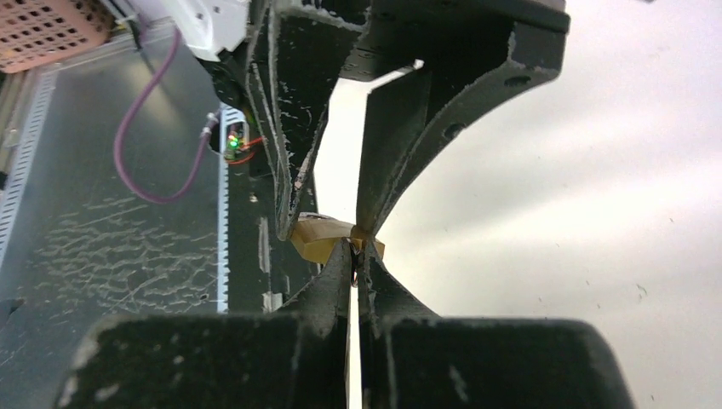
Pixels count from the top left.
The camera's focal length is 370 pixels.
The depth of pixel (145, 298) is 0.45m.
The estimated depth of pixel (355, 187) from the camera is 0.46m.
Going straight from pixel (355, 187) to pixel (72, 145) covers 0.49m.
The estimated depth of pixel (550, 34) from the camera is 0.10m.
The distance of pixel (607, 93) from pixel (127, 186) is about 0.66m.
